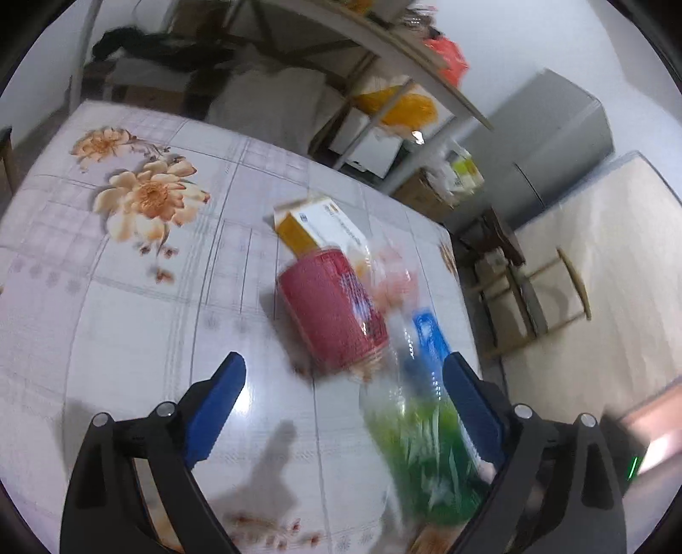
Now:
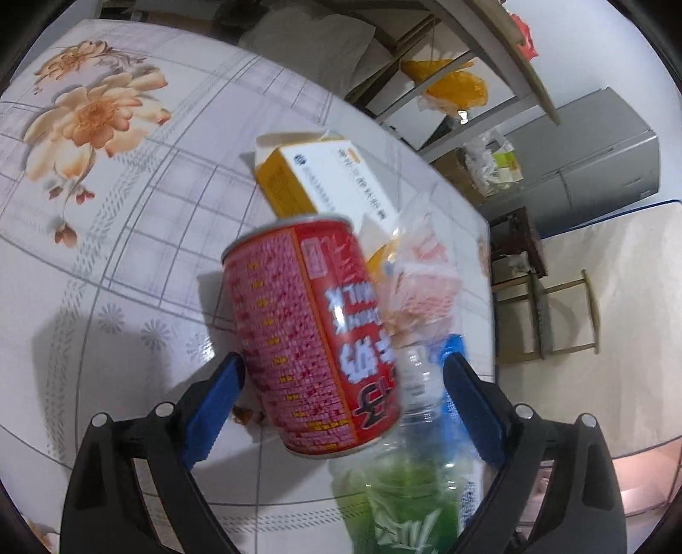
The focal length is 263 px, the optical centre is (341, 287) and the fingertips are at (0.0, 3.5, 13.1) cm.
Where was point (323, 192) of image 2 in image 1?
[321, 235]
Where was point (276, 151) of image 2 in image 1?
[289, 215]
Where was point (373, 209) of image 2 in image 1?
[353, 241]
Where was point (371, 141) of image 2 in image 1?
[343, 191]
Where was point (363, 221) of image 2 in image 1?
[347, 248]
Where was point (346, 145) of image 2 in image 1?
[328, 201]
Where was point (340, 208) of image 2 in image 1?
[333, 243]
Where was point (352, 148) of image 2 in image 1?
[332, 202]
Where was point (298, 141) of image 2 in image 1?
[298, 205]
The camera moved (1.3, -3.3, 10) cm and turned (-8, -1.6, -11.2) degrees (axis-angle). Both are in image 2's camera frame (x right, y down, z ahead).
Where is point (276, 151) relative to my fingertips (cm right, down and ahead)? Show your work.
Same point in image 1: (289, 215)
Lens distortion: too large to triangulate
Depth by eye ≈ 14.1 cm
Right of the camera ≈ -3.9 cm
Down from the camera ≈ -8.3 cm
From the fingertips = (right, down, depth) - fingertips = (-3.9, -8.3, 14.1) - (0.0, 3.5, 13.1) = (-3.9, -11.8, 1.0) cm
Between the fingers? no
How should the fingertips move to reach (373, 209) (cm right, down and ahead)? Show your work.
Same point in image 1: (353, 241)
Lens distortion: small
With the camera's turn undone = (353, 241) rotated by (8, 1.6, 11.2) degrees = (374, 206)
Shift in y = 206 - 209 = -3 px, too small to triangulate
Depth by eye ≈ 17.4 cm
Right of the camera ≈ 2.2 cm
Down from the camera ≈ -5.3 cm
From the fingertips = (right, down, depth) - fingertips = (2.2, -5.3, 17.4) - (0.0, 3.5, 13.1) = (2.2, -8.8, 4.3) cm
Between the fingers? no
